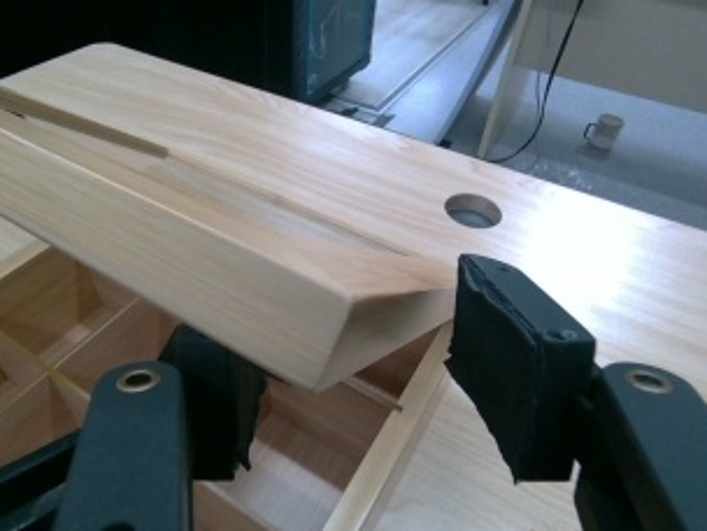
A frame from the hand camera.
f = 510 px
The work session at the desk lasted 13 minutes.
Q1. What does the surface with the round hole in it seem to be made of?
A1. Light-coloured wood

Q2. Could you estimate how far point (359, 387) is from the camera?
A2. 22.7 centimeters, roughly.

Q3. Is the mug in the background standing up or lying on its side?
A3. The mug is standing upright.

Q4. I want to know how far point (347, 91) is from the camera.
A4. Point (347, 91) sits about 205.4 centimeters away.

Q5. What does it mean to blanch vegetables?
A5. Boil briefly, then cool in iced water

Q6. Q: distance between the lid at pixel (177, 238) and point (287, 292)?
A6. About 1.7 centimeters, straight-line.

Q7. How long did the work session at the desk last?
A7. The work session lasted 13 minutes.

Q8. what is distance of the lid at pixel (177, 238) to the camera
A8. 6.6 centimeters, roughly.

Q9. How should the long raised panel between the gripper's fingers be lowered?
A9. Slowly, keeping fingers clear

